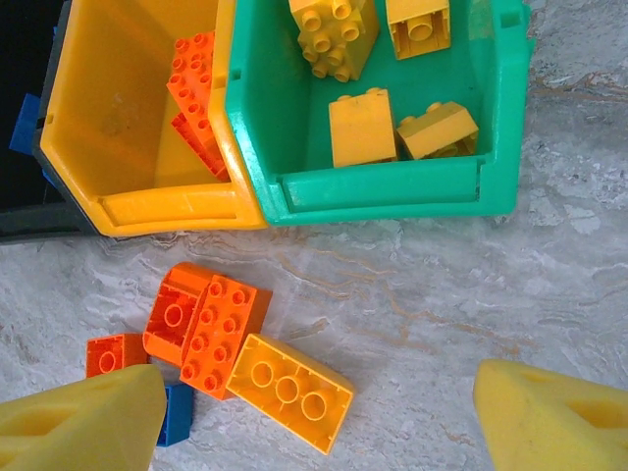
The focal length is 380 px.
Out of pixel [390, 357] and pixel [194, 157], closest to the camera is pixel [390, 357].
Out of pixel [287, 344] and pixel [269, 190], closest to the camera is pixel [269, 190].
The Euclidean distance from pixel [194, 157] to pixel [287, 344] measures 14.7 cm.
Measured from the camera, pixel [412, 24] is 20.7 cm away.
